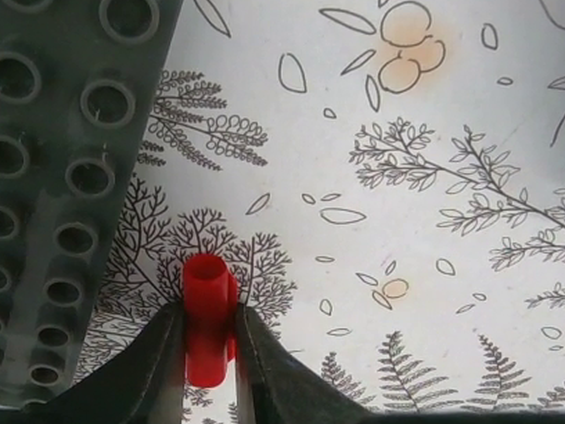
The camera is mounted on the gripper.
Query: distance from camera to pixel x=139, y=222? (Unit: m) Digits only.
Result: 0.126
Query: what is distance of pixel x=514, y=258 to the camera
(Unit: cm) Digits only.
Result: 15.2
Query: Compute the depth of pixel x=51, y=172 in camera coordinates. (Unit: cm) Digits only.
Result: 10.4
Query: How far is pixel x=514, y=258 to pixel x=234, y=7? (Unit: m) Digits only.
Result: 0.100
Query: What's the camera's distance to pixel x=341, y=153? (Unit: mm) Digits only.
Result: 123
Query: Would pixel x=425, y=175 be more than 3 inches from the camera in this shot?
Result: yes
